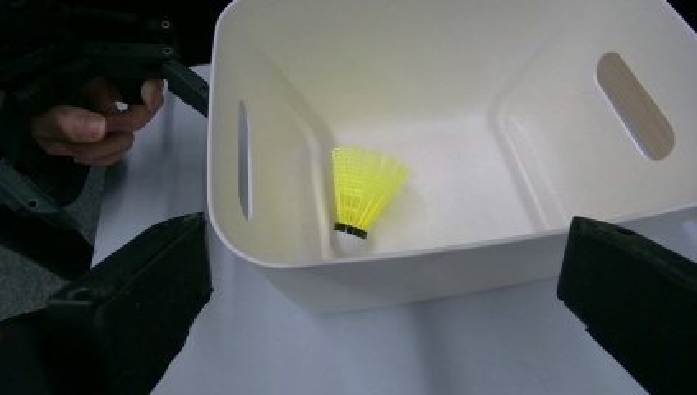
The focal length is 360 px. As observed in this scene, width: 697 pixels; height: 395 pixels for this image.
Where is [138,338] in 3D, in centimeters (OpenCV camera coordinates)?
(-3.6, 2.5, 6.2)

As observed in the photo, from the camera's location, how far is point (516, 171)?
1.047ft

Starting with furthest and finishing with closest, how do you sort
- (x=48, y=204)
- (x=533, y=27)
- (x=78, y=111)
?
(x=533, y=27) → (x=78, y=111) → (x=48, y=204)

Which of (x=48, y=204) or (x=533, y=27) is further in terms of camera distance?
(x=533, y=27)

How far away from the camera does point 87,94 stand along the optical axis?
0.24 meters

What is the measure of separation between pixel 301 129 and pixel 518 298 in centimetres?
23.0

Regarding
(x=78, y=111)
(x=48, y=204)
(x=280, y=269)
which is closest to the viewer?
(x=280, y=269)

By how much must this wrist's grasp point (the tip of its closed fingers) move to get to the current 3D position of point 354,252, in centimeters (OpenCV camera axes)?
(-0.4, 3.9, 18.0)

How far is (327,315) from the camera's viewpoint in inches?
10.73

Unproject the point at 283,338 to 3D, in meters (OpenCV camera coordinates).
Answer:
(-0.048, 0.105, 0.266)

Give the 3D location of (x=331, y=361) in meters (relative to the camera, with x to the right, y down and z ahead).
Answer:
(-0.012, 0.119, 0.258)

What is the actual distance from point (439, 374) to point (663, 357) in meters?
0.21

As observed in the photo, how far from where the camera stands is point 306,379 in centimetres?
25.3

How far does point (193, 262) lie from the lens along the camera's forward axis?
7.9 cm

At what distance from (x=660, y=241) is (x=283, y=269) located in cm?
32.4

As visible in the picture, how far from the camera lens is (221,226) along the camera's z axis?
14.9 cm

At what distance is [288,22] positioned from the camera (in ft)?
0.80

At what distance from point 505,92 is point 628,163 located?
0.406 feet

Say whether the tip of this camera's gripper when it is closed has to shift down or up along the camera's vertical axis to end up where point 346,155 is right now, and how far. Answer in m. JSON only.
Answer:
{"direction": "up", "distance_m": 0.040}

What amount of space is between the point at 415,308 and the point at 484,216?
0.322ft

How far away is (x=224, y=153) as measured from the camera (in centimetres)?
18.0

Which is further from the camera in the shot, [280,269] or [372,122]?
[372,122]

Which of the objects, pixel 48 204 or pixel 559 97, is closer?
pixel 48 204

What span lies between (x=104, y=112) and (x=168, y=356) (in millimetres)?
250

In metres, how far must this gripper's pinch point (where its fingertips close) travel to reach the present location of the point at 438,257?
0.05

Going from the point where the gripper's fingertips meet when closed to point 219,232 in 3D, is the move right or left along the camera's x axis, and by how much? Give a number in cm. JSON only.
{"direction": "left", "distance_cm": 6.1}

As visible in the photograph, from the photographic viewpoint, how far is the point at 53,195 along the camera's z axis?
0.884 feet
